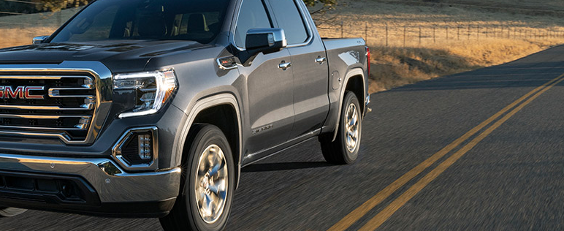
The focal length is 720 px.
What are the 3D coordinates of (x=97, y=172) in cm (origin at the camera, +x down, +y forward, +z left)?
(35, 438, 112)

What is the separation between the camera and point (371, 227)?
5.33 metres

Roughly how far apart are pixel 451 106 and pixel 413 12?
62.0m

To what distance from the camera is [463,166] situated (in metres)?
7.65

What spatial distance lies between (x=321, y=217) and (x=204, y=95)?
57.7 inches

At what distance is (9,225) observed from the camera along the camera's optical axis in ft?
17.9

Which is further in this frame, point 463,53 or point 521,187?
point 463,53

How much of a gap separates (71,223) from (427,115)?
7600 mm

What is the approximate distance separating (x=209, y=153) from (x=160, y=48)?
799 mm

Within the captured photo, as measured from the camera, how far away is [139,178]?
4429 millimetres

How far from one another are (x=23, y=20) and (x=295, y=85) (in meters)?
37.5

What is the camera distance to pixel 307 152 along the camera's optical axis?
858 cm

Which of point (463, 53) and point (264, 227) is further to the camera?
point (463, 53)

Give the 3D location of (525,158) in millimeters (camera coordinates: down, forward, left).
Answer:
(483, 8030, -2711)

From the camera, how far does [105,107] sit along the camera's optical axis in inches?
175

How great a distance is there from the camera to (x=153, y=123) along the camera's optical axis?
4.43 meters

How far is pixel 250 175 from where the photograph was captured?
23.8 feet

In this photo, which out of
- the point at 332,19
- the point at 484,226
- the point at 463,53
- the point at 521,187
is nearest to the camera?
the point at 484,226

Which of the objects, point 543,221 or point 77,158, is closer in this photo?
point 77,158

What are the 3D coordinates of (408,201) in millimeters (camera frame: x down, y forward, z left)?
(728, 6116, -1074)

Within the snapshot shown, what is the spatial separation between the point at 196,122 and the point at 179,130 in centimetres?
53

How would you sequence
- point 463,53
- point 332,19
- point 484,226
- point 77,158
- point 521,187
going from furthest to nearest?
point 463,53
point 332,19
point 521,187
point 484,226
point 77,158

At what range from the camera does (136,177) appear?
4.42 metres
